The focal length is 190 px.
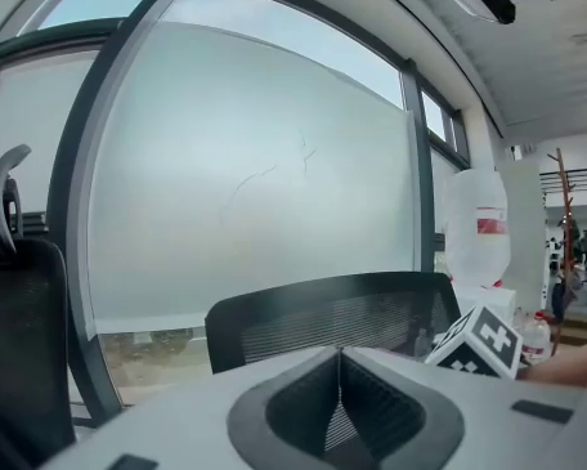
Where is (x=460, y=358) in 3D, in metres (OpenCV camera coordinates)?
(0.130, 0.101, 0.101)

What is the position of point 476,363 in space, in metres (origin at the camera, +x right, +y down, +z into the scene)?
(0.138, 0.102, 0.089)

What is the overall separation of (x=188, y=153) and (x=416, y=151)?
1.363m

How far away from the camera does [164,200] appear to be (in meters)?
0.646

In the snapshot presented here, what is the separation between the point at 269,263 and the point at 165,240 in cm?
39.0

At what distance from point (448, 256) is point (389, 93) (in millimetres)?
1301

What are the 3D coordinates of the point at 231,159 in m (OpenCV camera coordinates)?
(-0.247, -0.292, 0.738)

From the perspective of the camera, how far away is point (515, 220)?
1040 mm

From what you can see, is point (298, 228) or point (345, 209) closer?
point (298, 228)

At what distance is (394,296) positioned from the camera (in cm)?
32.4

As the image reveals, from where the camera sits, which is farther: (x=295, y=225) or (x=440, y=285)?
(x=295, y=225)

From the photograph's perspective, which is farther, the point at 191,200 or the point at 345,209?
the point at 345,209

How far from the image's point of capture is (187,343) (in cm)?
68.1

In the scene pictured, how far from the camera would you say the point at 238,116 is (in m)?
0.748

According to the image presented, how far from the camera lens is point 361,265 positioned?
3.141 feet

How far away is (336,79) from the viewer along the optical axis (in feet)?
3.100

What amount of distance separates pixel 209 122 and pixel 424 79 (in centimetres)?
197.2

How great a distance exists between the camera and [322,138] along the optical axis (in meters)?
0.894

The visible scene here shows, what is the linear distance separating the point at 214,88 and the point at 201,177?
0.394m

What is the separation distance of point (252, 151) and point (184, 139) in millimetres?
263

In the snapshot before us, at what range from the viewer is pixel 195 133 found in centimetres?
68.6

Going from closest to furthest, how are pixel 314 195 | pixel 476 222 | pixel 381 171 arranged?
1. pixel 476 222
2. pixel 314 195
3. pixel 381 171

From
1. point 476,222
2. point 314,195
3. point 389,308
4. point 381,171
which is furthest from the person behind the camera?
point 381,171
